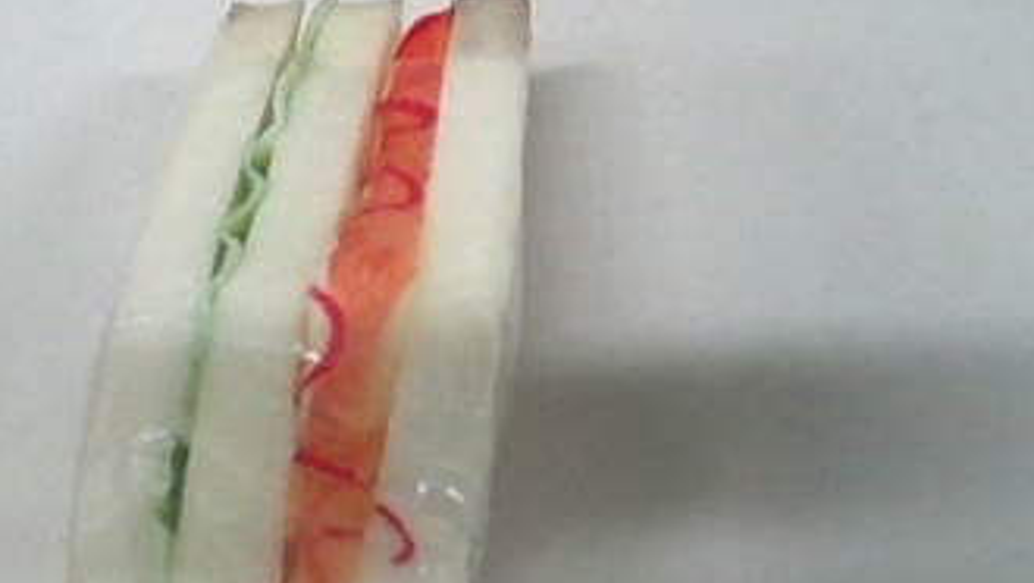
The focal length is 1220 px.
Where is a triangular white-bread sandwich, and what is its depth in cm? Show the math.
Position in the image: (292, 418)
Endpoints: (79, 467), (481, 528)
Span in the image = sqrt((481 - 79)^2 + (528 - 467)^2) = 407 px
Actual span ≈ 4.6 cm
Depth = focal length * actual span / span in the image = 1220 * 4.6 / 407 = 13.8 cm
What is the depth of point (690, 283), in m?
0.221
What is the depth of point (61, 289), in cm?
23.2
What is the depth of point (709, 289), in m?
0.221
